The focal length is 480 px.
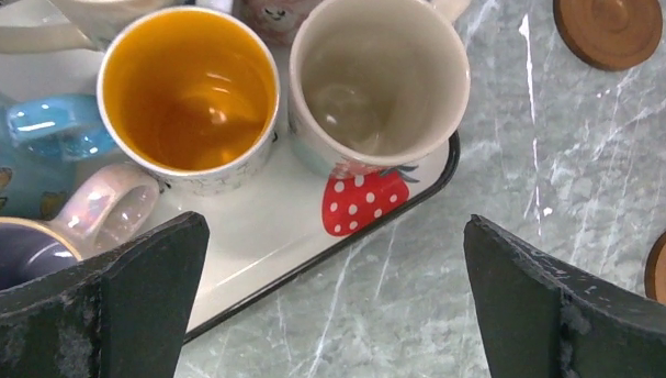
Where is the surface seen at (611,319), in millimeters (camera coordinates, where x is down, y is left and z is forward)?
(19, -41, 68)

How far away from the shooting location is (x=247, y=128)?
34.6 cm

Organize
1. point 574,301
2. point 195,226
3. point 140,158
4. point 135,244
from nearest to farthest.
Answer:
1. point 574,301
2. point 135,244
3. point 195,226
4. point 140,158

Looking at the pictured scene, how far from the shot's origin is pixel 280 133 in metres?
0.360

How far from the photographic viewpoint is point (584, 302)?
7.8 cm

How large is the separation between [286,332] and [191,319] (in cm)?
6.8

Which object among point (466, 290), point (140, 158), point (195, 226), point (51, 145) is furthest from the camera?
point (466, 290)

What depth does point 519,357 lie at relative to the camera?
10.0 cm

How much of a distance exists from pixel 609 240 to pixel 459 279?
5.69 inches

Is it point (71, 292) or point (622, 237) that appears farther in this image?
point (622, 237)

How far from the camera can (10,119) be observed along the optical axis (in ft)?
0.757

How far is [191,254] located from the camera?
14.0cm

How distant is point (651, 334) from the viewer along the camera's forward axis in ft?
0.188

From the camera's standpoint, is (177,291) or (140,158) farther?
(140,158)

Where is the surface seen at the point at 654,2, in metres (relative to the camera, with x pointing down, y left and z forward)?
(-0.176, -0.305, 0.424)

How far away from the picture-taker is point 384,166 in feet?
0.758

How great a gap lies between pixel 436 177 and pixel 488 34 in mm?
143

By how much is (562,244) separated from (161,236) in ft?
1.192

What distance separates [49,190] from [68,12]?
4.46 inches

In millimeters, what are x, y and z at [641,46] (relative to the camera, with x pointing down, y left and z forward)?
(-131, -286, 418)

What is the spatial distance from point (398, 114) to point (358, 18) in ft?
0.284

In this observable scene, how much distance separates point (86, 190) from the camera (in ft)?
0.803
